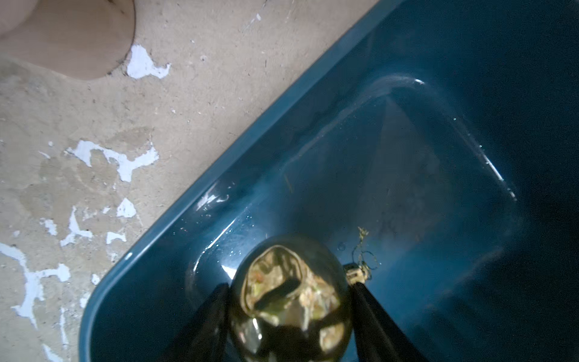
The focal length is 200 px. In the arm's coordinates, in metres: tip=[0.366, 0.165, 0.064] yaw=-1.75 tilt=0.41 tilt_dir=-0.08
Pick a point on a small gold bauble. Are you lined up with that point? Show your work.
Small gold bauble: at (290, 309)
Going straight down, the gripper lands at: (289, 296)
Gap right in the image ≈ 0.001 m
Gap up in the image ≈ 0.007 m, after correcting for the viewing angle (in raw pixels, the point is below the landing spot)
Image right, in the arm's axes = (cos(yaw), sin(yaw)) = (cos(-1.75), sin(-1.75)) = (-0.178, -0.984)
Image up, in the arm's axes = (-sin(yaw), cos(yaw)) = (0.984, -0.178)
Move = gap right × image right + gap up × image up = 0.001 × (-0.178, -0.984) + 0.007 × (0.984, -0.178) = (0.007, -0.002) m
New position = tip + move = (0.366, 0.165) + (0.007, -0.002) = (0.373, 0.163) m
Distance to move = √(0.007² + (-0.002)²) = 0.007 m
Lined up (within 0.02 m)? 0.007 < 0.02, so yes
